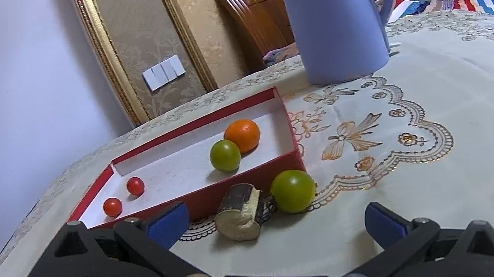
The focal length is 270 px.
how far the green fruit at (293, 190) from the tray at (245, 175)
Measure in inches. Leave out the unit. 2
